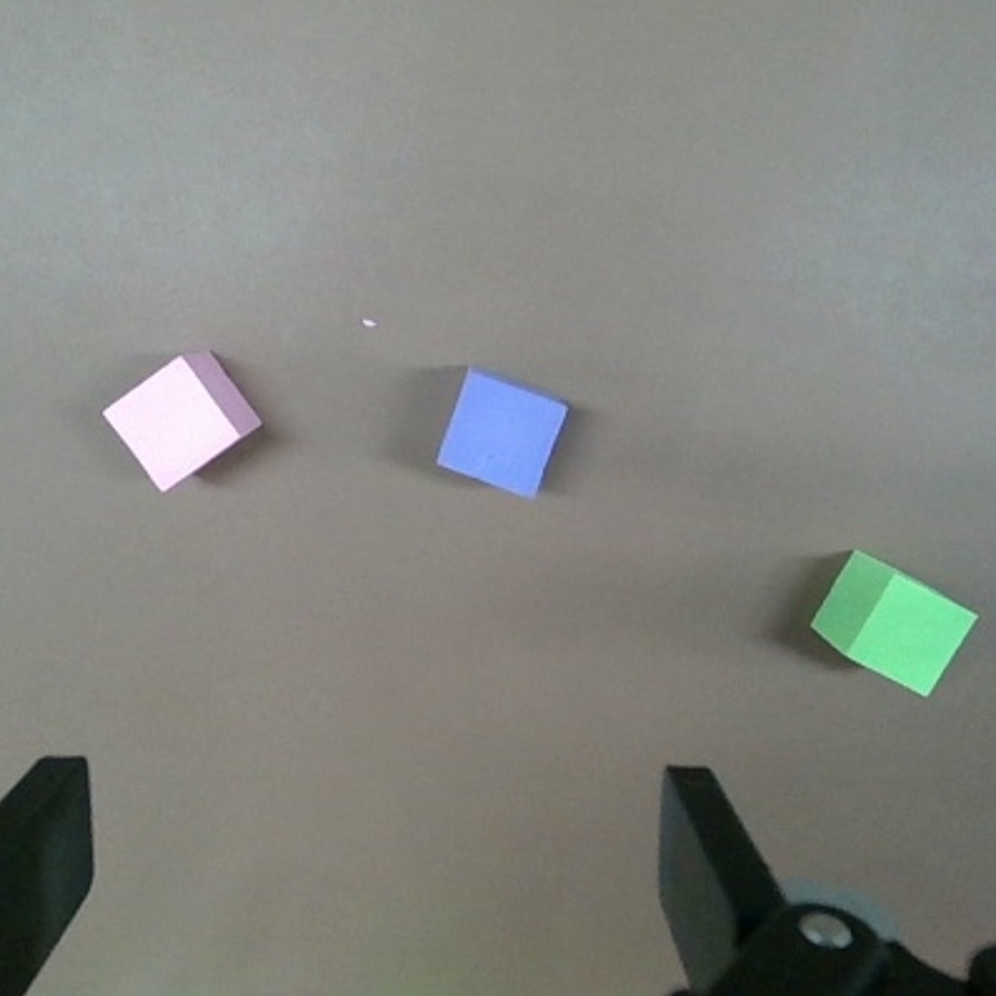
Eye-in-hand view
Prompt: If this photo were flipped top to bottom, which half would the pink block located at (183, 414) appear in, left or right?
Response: left

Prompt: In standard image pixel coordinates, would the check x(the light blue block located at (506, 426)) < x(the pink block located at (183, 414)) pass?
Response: no

